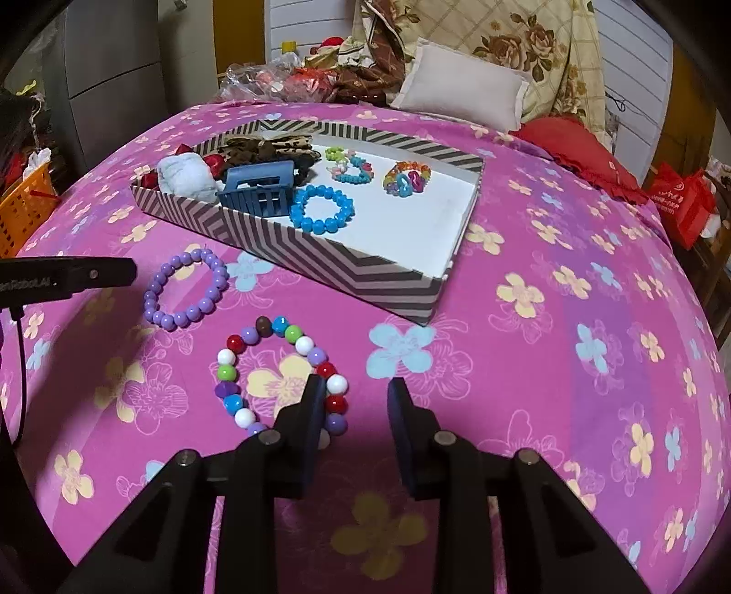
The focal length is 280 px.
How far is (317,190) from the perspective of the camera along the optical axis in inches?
9.31

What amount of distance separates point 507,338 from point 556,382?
43 mm

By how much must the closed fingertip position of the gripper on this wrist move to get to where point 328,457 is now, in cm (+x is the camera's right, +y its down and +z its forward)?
(-1.2, 2.6, -2.0)

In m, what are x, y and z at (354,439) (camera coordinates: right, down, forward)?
(0.001, 0.056, 0.115)

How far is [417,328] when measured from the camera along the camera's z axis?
6.05 inches

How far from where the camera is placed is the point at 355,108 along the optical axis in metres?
0.546

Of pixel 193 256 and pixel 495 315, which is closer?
pixel 495 315

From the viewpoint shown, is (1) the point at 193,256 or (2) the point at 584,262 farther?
(2) the point at 584,262

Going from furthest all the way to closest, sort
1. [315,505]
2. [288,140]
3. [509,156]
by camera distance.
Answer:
[509,156]
[288,140]
[315,505]

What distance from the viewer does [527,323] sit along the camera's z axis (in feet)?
0.517

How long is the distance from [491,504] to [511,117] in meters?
0.947

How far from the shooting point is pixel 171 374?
0.129 meters

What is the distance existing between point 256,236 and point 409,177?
0.162 metres

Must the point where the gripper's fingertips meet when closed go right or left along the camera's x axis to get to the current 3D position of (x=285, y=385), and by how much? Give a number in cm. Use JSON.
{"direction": "left", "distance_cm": 3.4}

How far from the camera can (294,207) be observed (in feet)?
0.692

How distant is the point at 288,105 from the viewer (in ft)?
1.928

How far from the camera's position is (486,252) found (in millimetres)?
201

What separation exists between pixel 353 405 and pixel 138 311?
0.526ft

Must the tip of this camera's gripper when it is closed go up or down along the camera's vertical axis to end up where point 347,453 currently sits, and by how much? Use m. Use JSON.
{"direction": "down", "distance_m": 0.025}

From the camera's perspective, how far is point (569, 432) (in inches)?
4.36

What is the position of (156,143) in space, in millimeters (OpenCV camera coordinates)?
(-483, -417, 464)

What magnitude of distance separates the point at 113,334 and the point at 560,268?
1.185 feet

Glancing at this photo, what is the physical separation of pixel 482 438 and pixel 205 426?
5.24 inches

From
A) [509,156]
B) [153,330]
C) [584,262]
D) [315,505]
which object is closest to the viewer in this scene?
[315,505]

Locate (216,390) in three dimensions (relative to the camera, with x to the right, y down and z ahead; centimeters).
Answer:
(-6.7, 3.8, 12.2)

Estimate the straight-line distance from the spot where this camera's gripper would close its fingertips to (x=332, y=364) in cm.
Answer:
1.7

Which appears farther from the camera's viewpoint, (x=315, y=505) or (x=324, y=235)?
(x=324, y=235)
